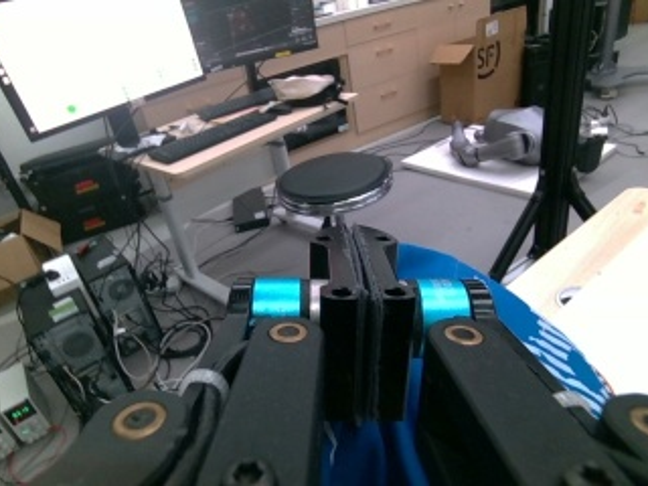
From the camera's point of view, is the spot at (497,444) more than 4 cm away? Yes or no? Yes.
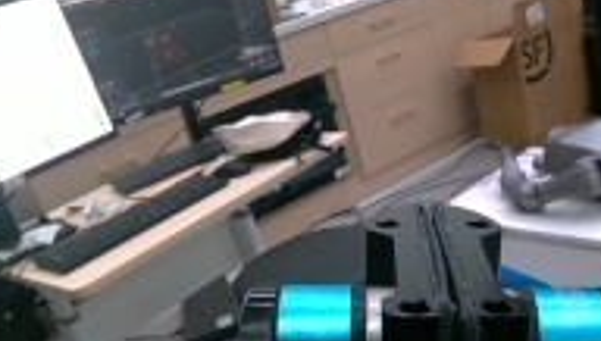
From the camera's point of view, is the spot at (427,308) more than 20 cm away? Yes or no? No.
